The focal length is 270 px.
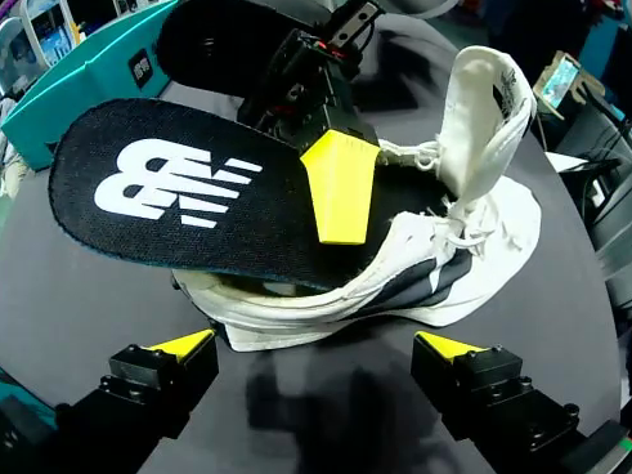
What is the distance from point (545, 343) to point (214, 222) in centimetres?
28.0

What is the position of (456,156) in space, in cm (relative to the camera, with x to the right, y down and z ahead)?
(8.0, -4.7, 13.8)

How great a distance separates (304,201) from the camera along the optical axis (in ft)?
0.331

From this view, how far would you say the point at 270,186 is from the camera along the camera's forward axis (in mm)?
94

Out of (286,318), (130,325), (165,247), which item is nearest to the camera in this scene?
(165,247)

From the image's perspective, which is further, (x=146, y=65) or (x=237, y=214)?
(x=146, y=65)

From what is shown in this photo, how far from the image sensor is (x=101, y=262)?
222mm

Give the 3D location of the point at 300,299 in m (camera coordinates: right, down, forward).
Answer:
(-0.007, 0.028, 0.120)

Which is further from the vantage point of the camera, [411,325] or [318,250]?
[411,325]

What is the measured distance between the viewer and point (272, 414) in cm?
16.3

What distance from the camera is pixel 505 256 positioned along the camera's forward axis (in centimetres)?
15.6

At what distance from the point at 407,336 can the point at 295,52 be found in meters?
0.199

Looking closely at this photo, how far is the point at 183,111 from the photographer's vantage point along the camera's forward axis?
8.1 cm

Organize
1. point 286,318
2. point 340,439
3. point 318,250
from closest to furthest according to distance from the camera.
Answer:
1. point 318,250
2. point 286,318
3. point 340,439

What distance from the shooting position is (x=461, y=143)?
0.133 meters

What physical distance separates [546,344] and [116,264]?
16.76 inches

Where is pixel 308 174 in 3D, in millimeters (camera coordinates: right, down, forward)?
(-3, -24, 105)

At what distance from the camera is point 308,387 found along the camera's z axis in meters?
0.173

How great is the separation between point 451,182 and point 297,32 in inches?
4.74

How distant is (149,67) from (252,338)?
1.434 ft

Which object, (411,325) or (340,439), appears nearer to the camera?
(340,439)

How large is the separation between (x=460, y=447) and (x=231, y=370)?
0.615ft

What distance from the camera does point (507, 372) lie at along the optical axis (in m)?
0.061
